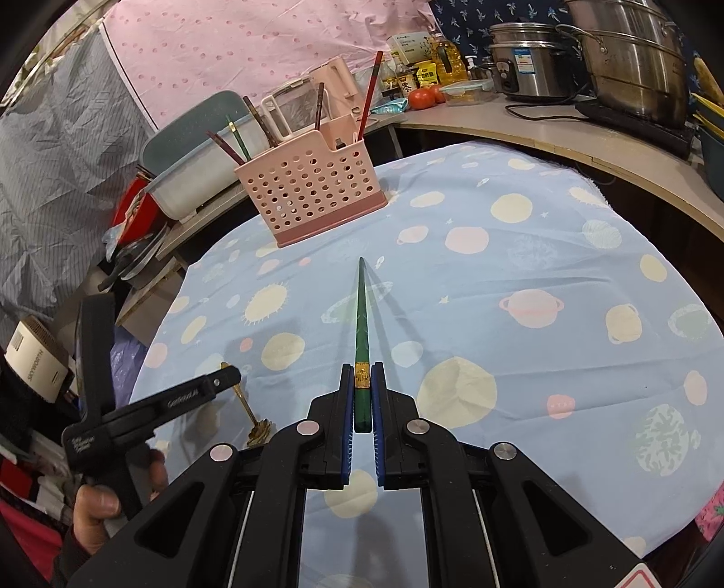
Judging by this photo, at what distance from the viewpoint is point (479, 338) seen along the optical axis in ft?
0.631

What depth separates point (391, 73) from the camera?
0.877 m

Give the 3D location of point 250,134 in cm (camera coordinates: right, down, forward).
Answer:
(-32.1, -48.0, 64.0)

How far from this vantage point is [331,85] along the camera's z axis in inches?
27.53

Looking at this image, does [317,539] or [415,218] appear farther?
[415,218]

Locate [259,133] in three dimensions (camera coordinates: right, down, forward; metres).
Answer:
(-0.302, -0.496, 0.663)

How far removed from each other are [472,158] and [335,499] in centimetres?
52.0

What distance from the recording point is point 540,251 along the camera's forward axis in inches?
8.87

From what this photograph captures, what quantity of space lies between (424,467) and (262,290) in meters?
0.328

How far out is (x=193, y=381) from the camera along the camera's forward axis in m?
0.162

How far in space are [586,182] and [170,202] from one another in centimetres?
96.8

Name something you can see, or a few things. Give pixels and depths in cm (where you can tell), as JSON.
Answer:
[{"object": "green chopstick", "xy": [362, 325]}, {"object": "pink utensil basket", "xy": [312, 189], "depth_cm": 36.6}]

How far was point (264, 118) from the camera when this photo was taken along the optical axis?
68.9 centimetres

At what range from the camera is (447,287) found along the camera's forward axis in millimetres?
239

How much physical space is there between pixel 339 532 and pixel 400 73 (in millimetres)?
1294

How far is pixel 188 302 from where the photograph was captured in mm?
425

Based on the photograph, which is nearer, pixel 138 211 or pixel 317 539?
pixel 317 539

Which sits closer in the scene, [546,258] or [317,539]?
[317,539]
